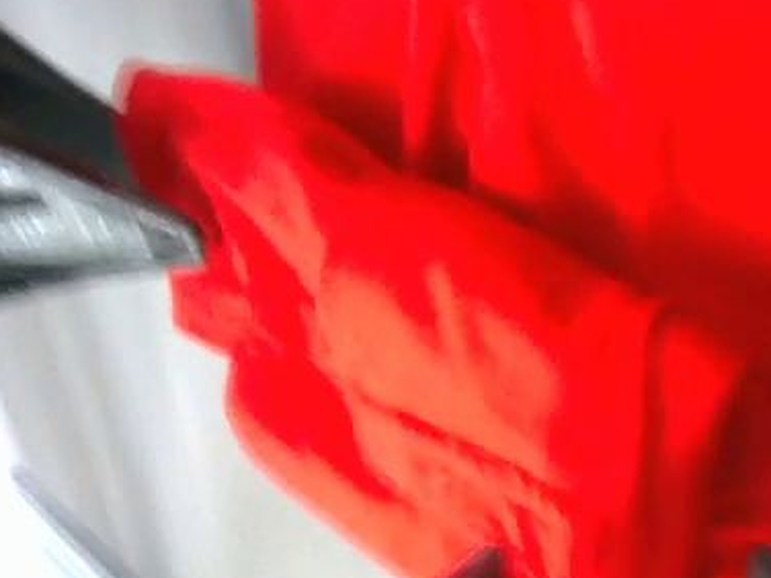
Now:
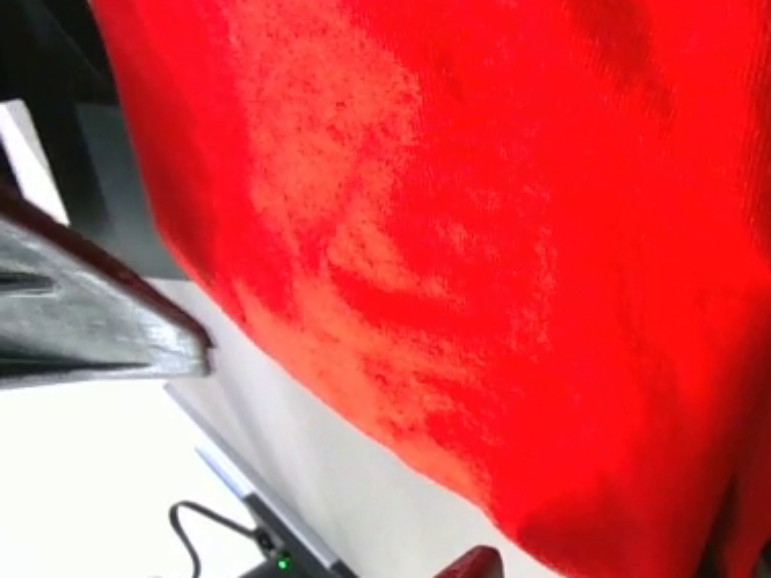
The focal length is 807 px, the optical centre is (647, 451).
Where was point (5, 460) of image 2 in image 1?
out of view
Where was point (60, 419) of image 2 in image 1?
out of view
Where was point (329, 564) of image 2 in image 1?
out of view
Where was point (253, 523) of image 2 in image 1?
out of view
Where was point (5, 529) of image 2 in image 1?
out of view
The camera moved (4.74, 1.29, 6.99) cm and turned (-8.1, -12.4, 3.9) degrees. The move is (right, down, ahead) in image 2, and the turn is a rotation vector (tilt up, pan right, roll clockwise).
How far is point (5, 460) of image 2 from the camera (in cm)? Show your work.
Match in image 1: out of view, so can't triangulate
Depth by eye ≈ 71.9 cm
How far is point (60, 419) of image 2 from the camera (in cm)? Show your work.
Match in image 1: out of view, so can't triangulate
Depth by eye ≈ 73.8 cm
